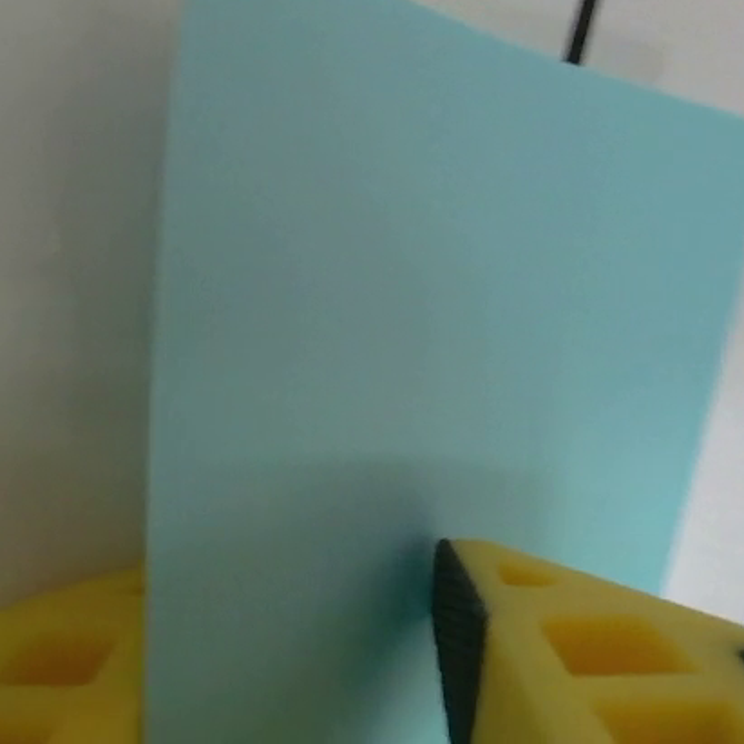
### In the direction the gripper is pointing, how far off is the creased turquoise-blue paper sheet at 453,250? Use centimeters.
2.6 cm from the fingertips.

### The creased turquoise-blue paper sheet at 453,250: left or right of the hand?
Right!

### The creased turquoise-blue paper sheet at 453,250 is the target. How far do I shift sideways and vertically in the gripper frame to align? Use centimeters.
It's 1.8 cm right and 3.6 cm up.

